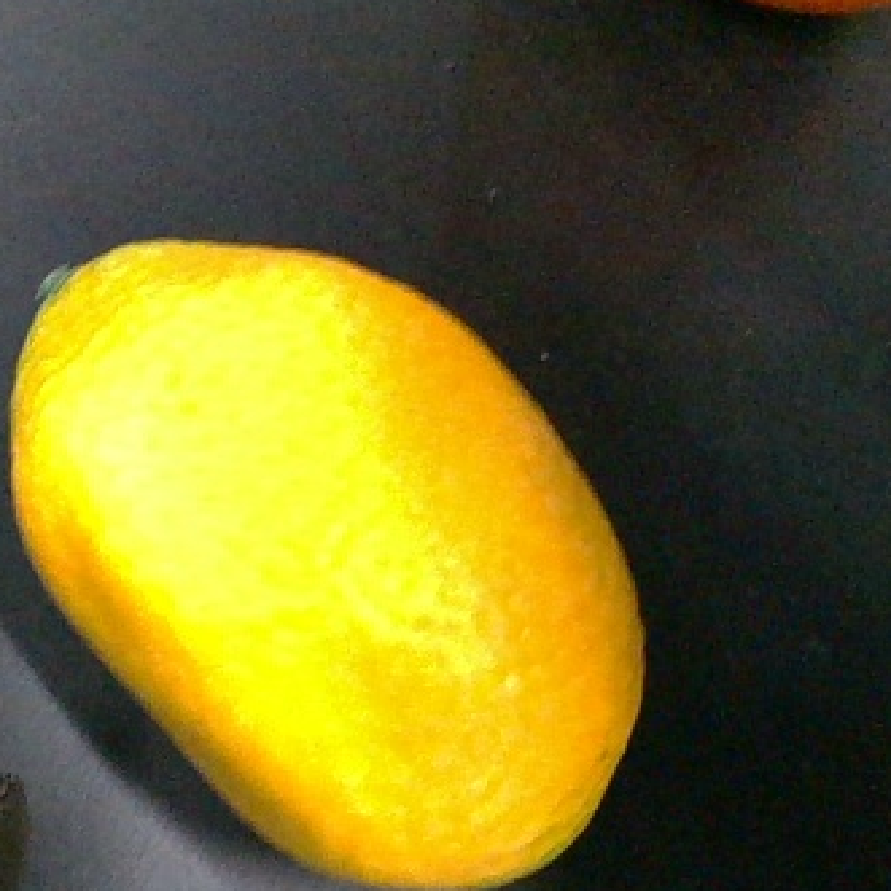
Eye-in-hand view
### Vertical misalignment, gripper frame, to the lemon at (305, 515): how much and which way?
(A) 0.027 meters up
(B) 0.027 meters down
(A) 0.027 meters up

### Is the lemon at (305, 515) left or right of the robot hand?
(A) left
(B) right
(A) left

